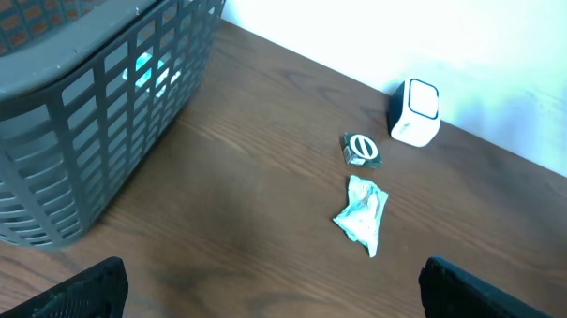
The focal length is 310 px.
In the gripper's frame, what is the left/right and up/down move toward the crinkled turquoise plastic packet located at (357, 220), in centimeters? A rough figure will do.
right 13 centimeters and down 19 centimeters

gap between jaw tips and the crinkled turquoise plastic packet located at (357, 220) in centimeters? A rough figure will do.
about 37 centimeters

